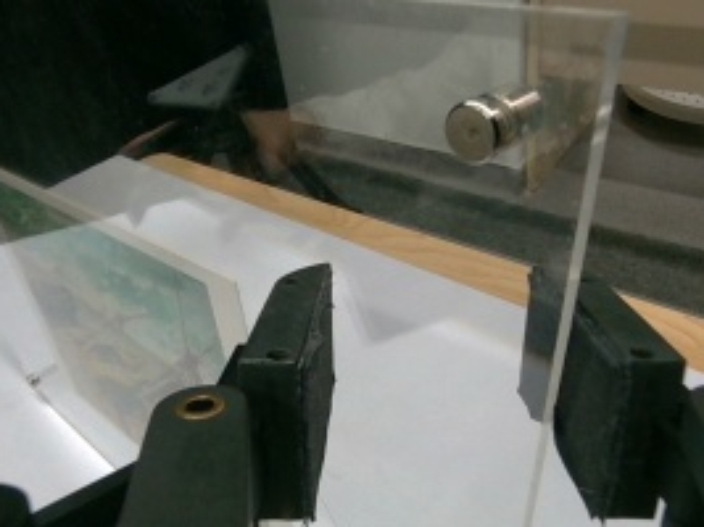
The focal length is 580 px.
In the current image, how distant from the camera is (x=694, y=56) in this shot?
1.111 meters

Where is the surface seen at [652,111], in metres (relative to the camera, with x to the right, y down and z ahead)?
(0.939, -0.474, 1.741)

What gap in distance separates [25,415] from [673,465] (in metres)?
0.383

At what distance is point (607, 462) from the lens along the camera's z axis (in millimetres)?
74

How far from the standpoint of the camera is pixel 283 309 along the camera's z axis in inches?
3.45

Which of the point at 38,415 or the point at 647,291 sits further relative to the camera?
the point at 647,291

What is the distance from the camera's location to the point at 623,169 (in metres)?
1.538

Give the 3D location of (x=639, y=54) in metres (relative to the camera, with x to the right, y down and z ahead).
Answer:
(0.602, -0.439, 1.170)

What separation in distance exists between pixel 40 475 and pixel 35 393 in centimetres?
6.7

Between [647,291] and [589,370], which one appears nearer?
[589,370]

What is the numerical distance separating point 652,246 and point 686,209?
0.171m

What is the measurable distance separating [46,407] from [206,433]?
35.0 centimetres

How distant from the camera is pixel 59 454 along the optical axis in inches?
12.99

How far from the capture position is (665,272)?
4.022ft

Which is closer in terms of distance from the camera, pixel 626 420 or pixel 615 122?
pixel 626 420

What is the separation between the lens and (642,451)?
0.072 m

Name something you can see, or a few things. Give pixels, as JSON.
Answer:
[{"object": "clear panel", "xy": [222, 117]}]

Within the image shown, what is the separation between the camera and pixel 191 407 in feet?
0.231
